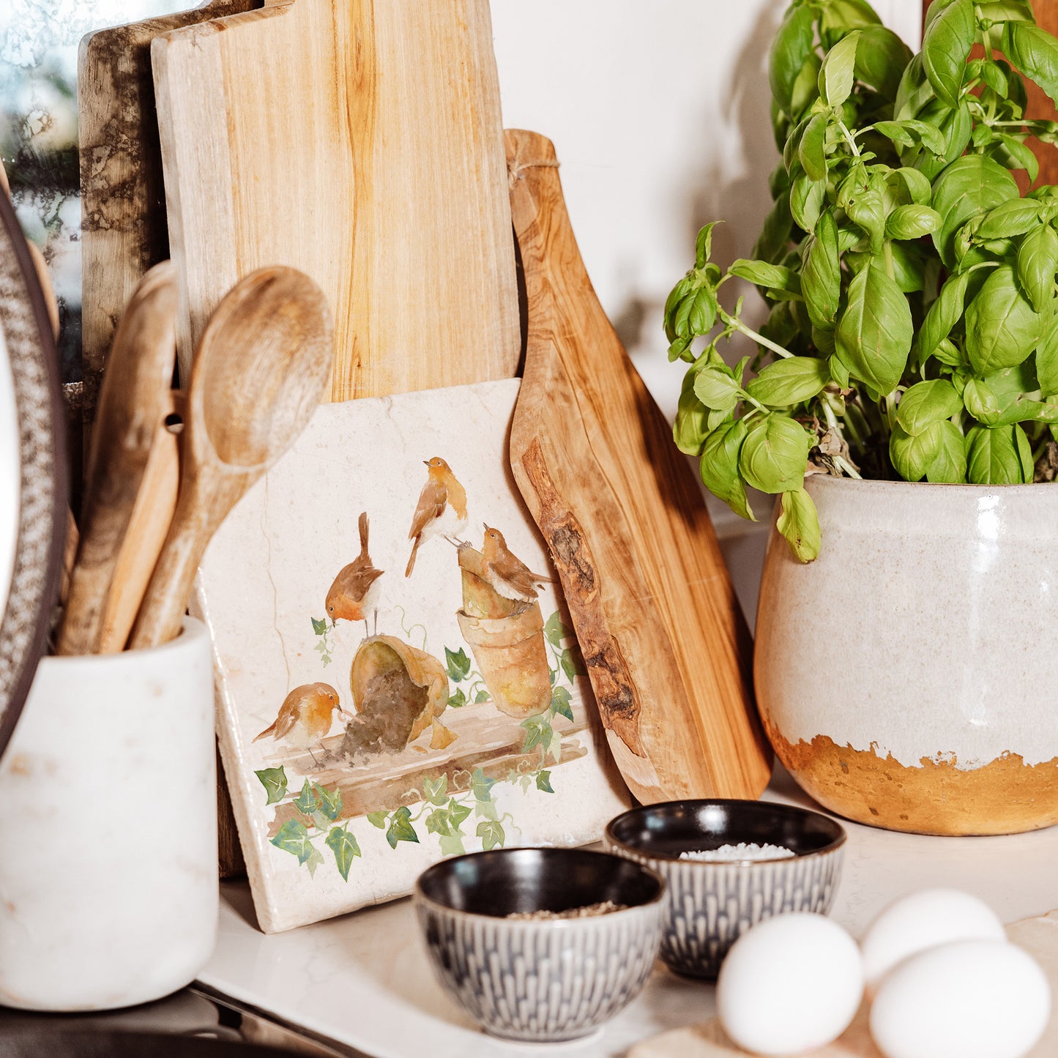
Depth reading at the marble platter with robin design @ (x=395, y=658)? The range from the camera to the marble platter with robin design @ (x=395, y=658) is 79.0 cm.
How wide is the small ceramic bowl @ (x=539, y=950) from the gripper's point of view? A gripper closing on the small ceramic bowl @ (x=539, y=950) needs an opening of about 7.7 cm.
Quick one: depth of the wooden spoon @ (x=121, y=449)? The depth of the wooden spoon @ (x=121, y=449) is 67.7 cm.
How wide must the gripper open to fit around the marble platter with robin design @ (x=395, y=658)? Width-wise, the marble platter with robin design @ (x=395, y=658) comes in at 20.6 cm.
